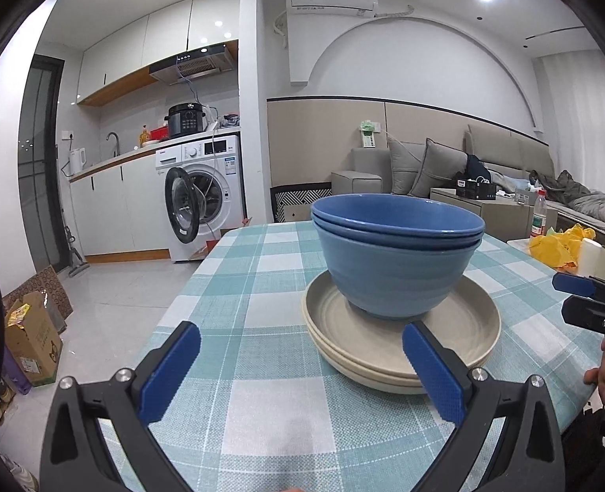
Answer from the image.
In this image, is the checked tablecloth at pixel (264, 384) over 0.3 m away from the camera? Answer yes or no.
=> no
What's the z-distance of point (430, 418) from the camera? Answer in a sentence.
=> It's 0.124 m away.
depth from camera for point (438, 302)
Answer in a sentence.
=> Its depth is about 0.185 m.
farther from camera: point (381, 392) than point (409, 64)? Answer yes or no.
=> no
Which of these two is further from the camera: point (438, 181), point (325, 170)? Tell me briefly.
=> Point (325, 170).
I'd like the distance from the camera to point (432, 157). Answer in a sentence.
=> I'd estimate 1.436 m.
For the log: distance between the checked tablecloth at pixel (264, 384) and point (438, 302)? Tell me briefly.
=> Somewhere around 0.166 m.
